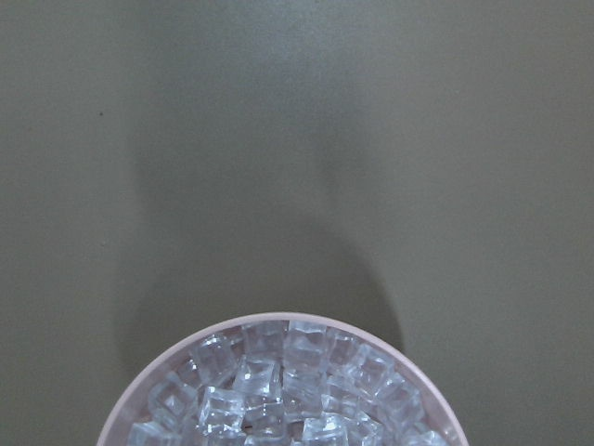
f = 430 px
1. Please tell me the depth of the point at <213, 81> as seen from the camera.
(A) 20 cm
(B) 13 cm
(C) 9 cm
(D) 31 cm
(D)
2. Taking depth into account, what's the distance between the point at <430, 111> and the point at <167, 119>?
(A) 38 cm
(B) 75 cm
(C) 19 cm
(C)
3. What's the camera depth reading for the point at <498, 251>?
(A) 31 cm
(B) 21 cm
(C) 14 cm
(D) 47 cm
(A)
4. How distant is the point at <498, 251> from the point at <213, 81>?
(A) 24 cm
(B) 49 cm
(A)
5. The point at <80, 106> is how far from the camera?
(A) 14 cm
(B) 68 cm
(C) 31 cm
(C)
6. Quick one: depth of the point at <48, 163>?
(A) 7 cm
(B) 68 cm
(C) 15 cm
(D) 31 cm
(D)
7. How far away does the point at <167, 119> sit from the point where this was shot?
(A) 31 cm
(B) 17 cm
(A)
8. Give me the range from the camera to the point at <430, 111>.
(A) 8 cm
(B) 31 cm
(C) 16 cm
(B)
